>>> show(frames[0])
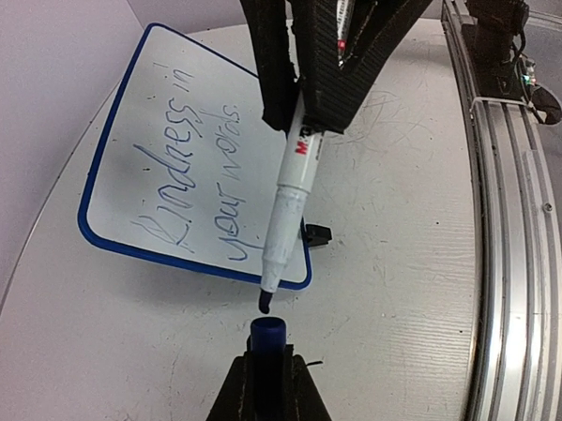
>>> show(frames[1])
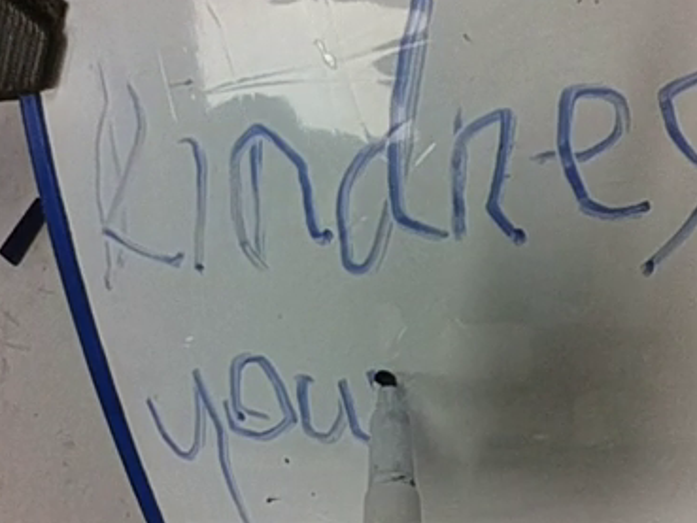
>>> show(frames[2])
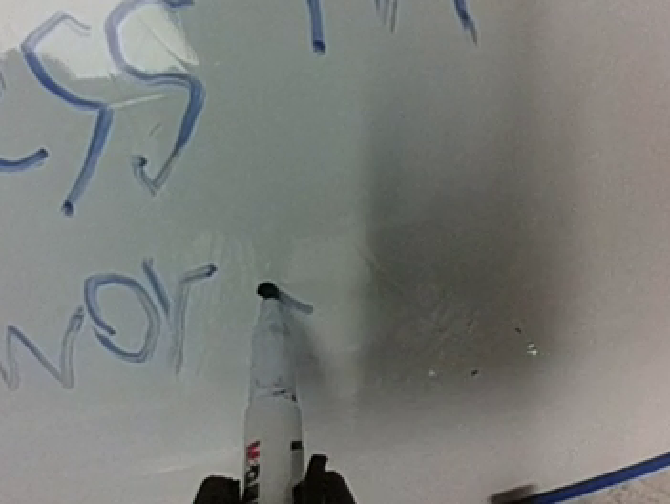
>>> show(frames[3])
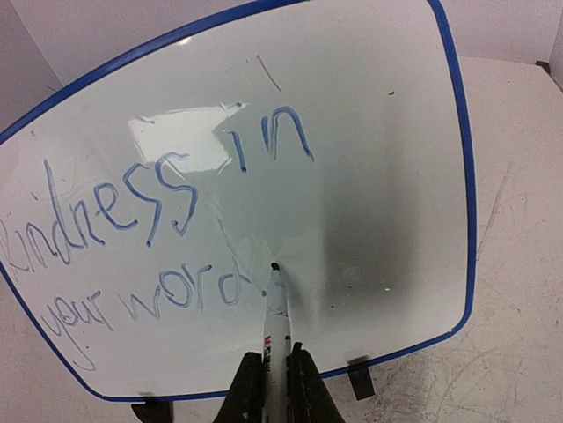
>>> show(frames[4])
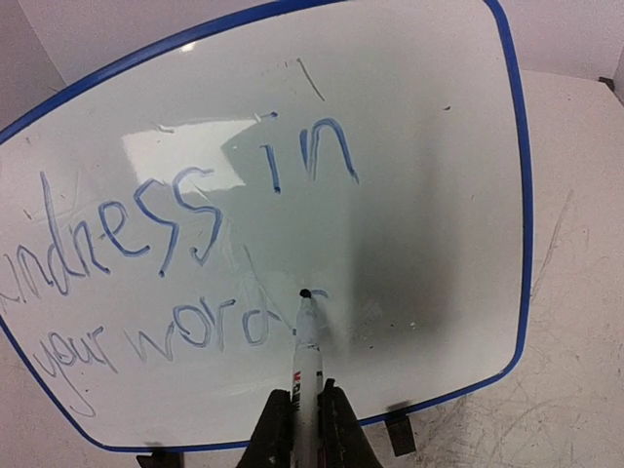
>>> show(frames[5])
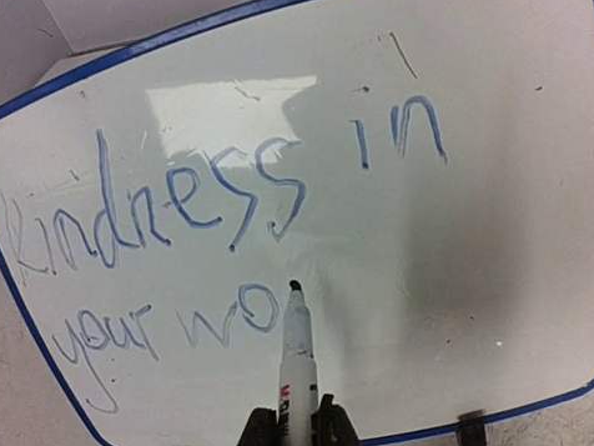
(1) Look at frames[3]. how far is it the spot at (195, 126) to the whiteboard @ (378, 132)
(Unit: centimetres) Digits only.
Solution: 8.0
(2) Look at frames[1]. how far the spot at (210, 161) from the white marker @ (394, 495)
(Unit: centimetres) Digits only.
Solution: 7.4
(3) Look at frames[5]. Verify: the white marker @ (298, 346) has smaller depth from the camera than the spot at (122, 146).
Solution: Yes.
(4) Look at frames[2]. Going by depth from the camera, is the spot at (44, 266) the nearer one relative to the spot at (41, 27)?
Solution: No.
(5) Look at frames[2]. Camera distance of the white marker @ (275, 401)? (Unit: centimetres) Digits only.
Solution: 11.2
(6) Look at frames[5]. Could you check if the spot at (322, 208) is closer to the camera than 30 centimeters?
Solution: Yes.
